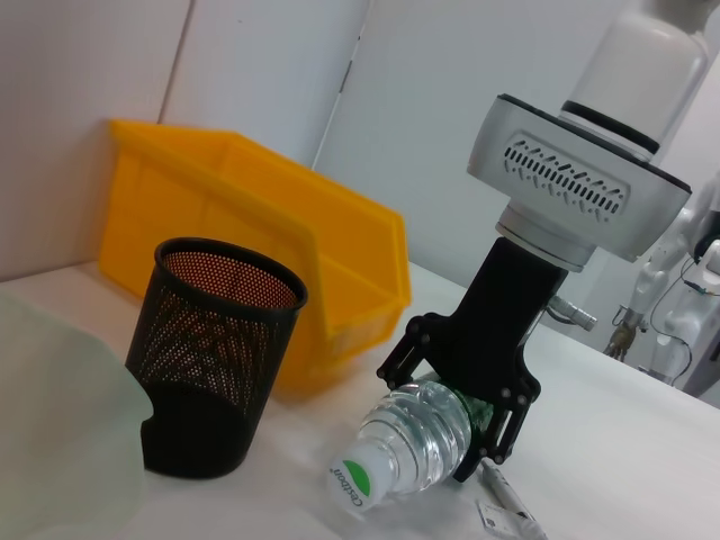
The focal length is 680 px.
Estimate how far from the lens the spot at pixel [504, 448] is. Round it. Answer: 42 cm.
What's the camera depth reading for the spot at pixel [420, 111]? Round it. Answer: 87 cm.
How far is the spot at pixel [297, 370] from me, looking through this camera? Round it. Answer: 44 cm.
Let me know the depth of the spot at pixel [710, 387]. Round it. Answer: 197 cm.
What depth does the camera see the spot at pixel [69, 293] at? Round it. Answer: 49 cm.
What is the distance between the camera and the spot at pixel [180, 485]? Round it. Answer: 35 cm.
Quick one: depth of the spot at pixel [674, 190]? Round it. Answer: 32 cm.
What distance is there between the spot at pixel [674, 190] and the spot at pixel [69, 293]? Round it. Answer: 39 cm.
